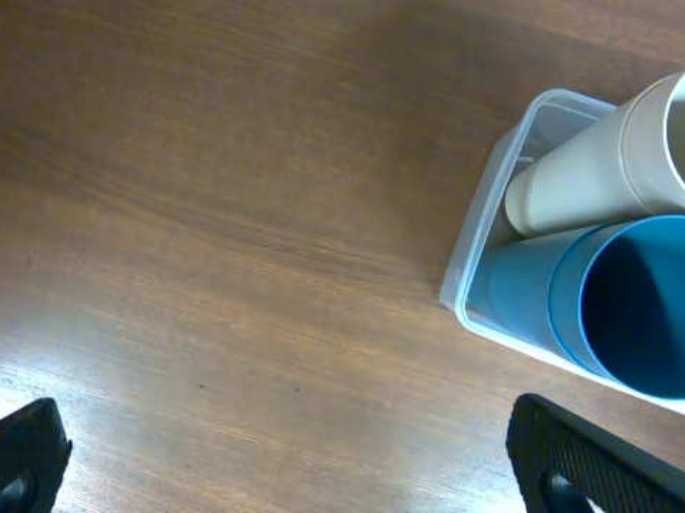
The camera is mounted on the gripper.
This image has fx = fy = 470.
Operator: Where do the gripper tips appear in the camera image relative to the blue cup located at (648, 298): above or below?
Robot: In the camera image, the gripper tips are below the blue cup located at (648, 298).
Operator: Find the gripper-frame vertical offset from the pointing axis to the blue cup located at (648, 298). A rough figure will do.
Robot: The up/down move of the end effector in its own frame that lines it up with the blue cup located at (648, 298) is 8cm down.
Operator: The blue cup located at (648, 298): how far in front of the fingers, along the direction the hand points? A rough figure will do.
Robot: Along the gripper's pointing direction, the blue cup located at (648, 298) lies ahead of the fingertips by 18cm.
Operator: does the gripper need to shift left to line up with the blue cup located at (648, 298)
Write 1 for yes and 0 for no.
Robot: 0
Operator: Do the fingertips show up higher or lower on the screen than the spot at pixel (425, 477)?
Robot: The fingertips are higher in the image.
